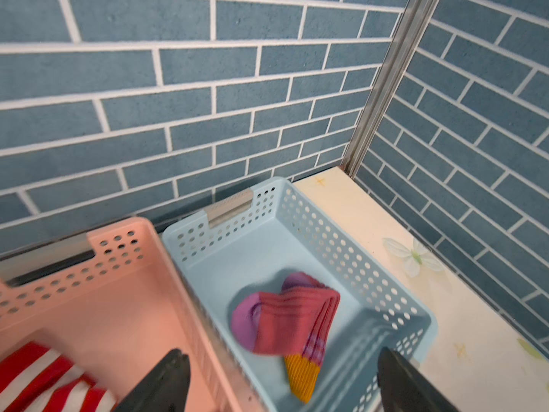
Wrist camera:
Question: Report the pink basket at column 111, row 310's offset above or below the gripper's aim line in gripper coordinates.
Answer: Down: 163 mm.

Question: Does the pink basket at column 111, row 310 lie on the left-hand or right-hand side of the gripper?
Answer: Left.

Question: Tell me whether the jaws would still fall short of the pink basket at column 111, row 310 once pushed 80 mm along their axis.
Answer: Yes.

